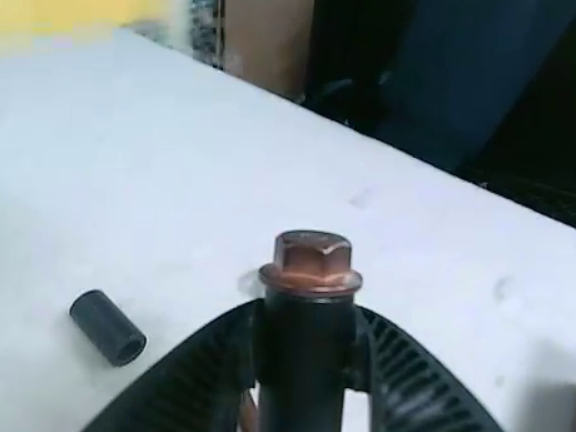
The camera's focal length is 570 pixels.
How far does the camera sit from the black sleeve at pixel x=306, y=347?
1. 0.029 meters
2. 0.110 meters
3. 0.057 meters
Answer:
2
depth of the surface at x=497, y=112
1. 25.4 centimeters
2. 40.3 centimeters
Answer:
2
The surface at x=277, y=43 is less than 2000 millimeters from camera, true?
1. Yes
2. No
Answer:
1
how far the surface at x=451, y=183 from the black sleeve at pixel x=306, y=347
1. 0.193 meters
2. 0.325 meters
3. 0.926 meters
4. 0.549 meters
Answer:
2
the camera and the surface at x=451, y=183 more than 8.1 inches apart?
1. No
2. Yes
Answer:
2
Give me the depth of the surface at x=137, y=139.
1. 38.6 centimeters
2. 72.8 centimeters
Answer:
1
